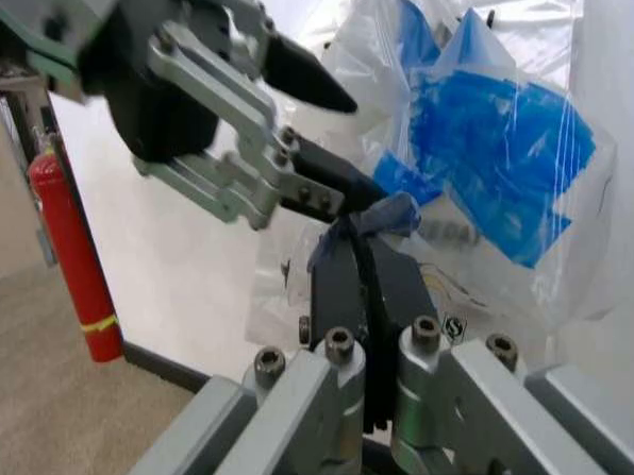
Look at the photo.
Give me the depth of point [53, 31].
around 116 millimeters
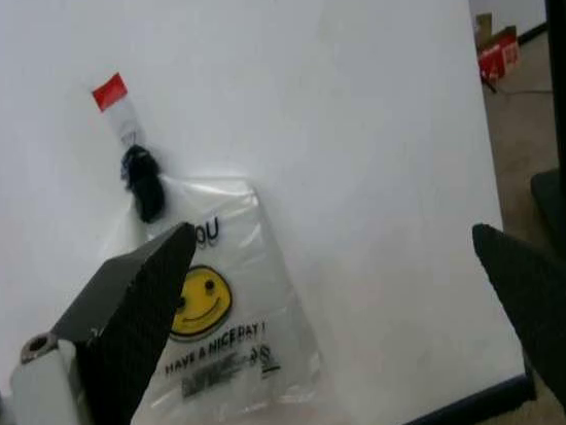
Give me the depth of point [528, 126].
around 1400 millimeters
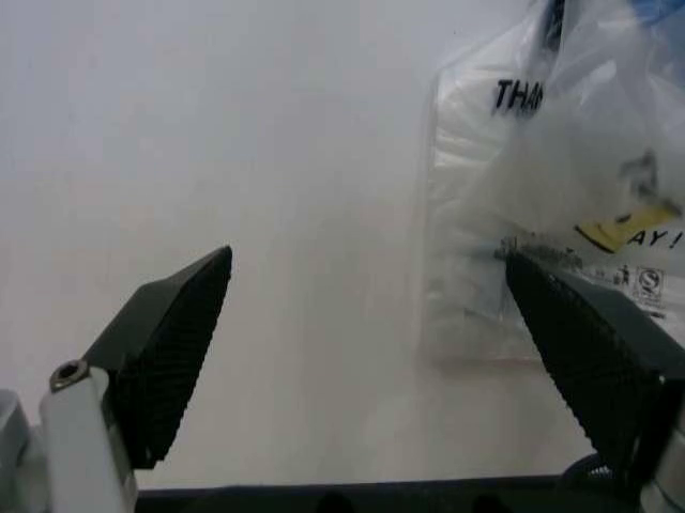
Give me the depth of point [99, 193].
around 452 millimeters
